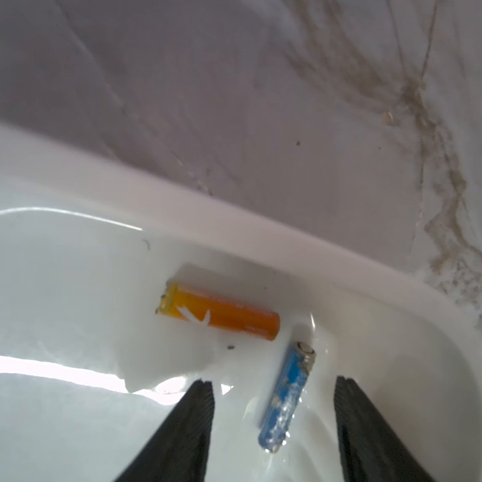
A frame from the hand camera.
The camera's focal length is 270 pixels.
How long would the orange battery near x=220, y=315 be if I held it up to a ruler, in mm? 45 mm, roughly.
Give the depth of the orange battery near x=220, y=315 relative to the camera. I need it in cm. About 9.9 cm.
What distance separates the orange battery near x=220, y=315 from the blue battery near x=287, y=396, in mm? My estimate is 46 mm.
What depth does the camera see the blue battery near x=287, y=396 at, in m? Estimated at 0.114 m.
